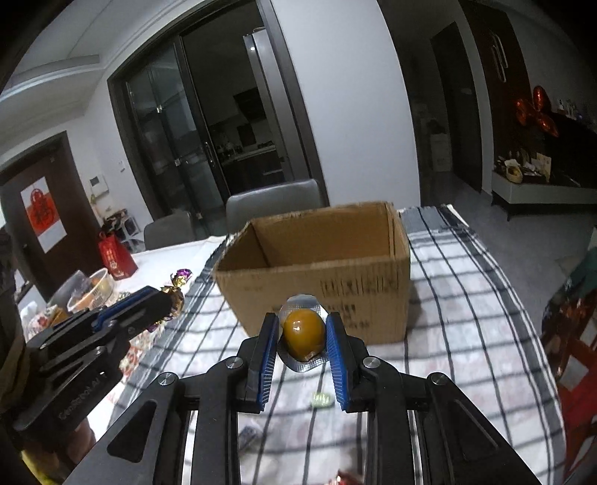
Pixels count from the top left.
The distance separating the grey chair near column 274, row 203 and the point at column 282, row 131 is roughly 96.9 cm.
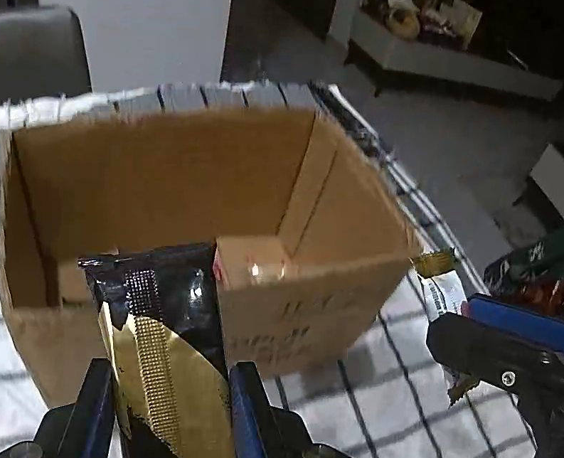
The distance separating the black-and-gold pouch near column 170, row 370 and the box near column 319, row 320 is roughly 16.5 cm.
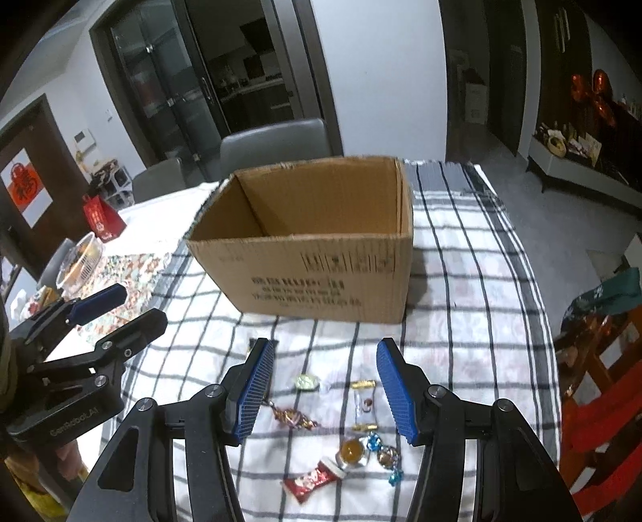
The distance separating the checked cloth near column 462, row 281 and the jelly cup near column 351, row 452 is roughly 26.5 cm.
